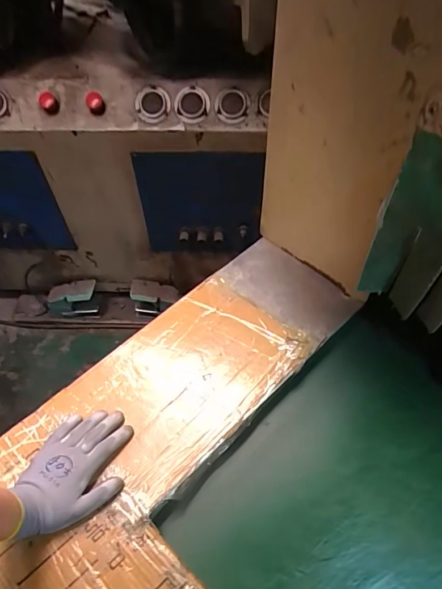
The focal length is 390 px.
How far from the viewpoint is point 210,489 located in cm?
48.5

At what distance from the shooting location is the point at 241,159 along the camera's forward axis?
1145 mm

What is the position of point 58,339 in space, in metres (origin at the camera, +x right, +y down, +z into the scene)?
(-0.631, 0.201, 1.499)

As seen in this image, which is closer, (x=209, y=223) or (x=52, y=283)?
(x=209, y=223)

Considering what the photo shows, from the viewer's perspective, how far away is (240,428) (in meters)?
0.517

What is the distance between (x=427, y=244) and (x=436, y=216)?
0.036 metres

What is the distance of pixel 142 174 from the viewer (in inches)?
47.94

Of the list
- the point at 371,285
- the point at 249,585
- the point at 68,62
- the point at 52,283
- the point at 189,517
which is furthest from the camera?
the point at 52,283

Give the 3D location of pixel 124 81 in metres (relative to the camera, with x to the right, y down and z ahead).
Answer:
(-0.253, -0.516, 1.192)

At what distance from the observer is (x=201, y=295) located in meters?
0.678

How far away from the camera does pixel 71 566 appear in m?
0.394

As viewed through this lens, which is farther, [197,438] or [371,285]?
[371,285]

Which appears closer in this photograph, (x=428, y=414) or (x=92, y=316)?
(x=428, y=414)

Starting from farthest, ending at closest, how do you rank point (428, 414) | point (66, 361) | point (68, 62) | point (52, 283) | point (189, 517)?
1. point (52, 283)
2. point (66, 361)
3. point (68, 62)
4. point (428, 414)
5. point (189, 517)

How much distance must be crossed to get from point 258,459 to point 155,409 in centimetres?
16.5

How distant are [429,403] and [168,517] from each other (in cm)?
41.3

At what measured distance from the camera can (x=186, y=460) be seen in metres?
0.481

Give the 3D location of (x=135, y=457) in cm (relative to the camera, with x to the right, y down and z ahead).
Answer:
(-11.7, 22.7, 48.7)

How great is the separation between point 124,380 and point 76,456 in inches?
5.36

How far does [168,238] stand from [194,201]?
174mm

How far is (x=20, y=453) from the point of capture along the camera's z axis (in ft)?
1.620

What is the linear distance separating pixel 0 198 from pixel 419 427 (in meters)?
1.353

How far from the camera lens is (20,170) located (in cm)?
125.3
